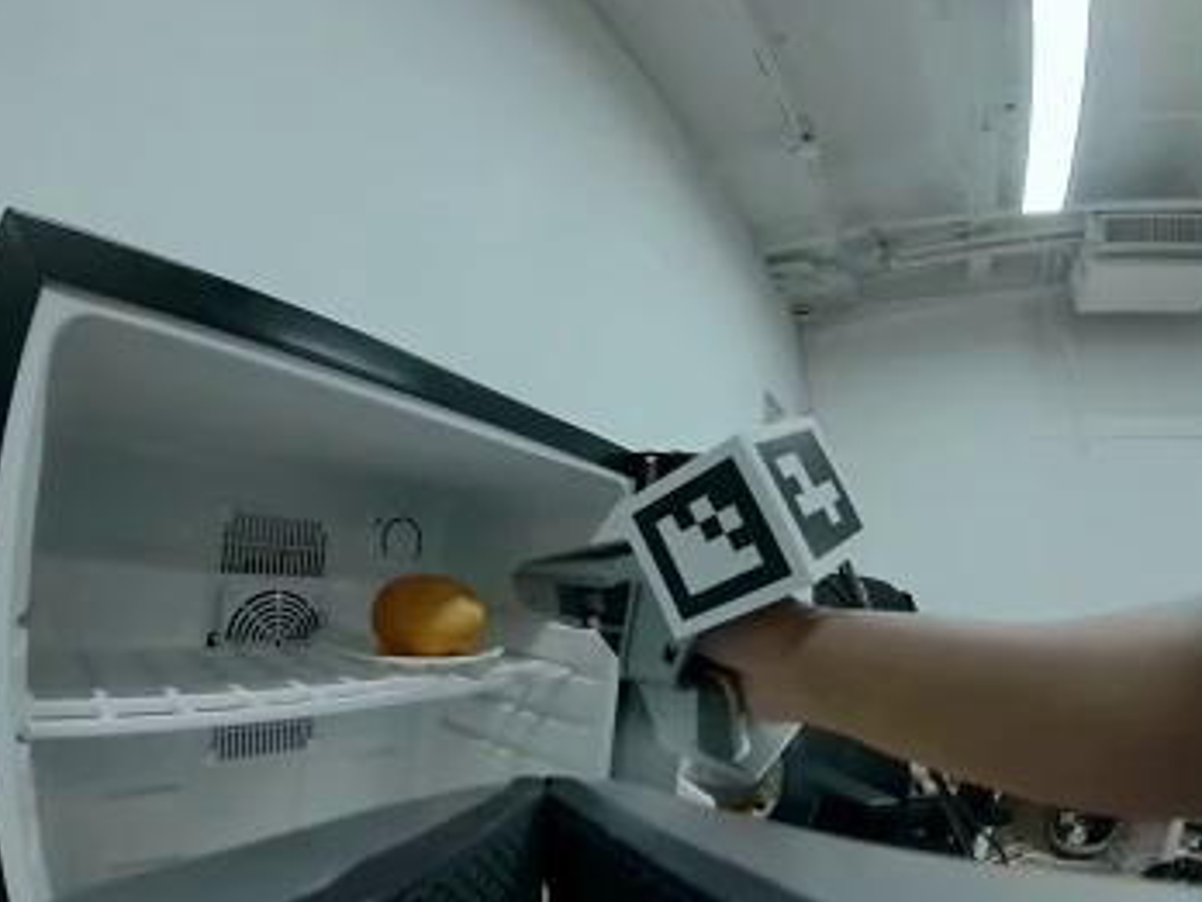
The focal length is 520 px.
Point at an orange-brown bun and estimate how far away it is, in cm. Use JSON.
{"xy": [430, 620], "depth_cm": 34.9}
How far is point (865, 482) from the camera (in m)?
3.408
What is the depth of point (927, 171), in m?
2.045
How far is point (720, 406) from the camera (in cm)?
223.8
